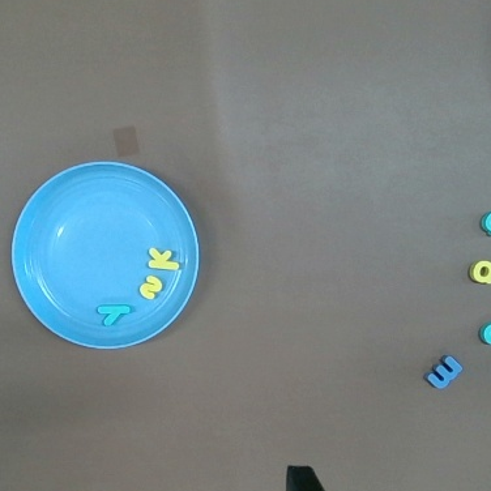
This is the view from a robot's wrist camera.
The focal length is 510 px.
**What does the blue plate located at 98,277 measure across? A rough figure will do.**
20 centimetres

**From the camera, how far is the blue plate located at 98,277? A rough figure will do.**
56 centimetres

